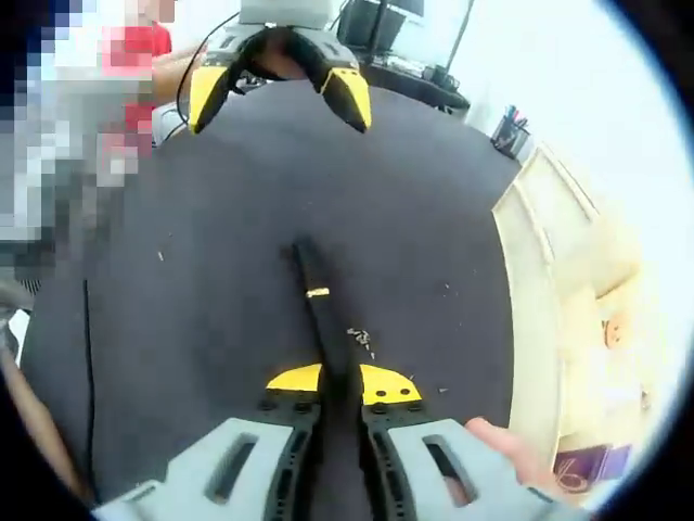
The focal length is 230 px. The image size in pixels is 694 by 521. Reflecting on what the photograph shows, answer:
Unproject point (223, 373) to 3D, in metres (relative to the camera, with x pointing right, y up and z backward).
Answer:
(-0.071, -0.066, -0.108)

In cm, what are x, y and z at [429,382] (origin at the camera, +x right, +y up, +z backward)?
(5.6, -8.0, -12.8)

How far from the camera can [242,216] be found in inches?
6.88

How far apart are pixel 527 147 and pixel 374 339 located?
0.663 m

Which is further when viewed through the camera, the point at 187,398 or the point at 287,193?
the point at 287,193

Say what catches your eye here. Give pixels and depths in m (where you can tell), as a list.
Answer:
- black bottle (318, 299): 0.140 m
- table (216, 217): 0.169 m
- organizer (564, 326)

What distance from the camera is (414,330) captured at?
148mm

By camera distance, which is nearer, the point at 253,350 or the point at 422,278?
the point at 253,350

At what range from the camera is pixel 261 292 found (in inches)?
5.63

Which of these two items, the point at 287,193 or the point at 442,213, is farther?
the point at 442,213

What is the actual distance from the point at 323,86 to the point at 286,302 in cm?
14.2

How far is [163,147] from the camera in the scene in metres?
0.221

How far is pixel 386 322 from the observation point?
0.148 meters

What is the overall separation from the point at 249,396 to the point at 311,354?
0.046 m

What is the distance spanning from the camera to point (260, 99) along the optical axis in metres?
0.347

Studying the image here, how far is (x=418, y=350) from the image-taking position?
140 millimetres

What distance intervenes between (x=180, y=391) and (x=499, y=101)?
3.676ft

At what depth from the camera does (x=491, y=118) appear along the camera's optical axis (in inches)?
26.00
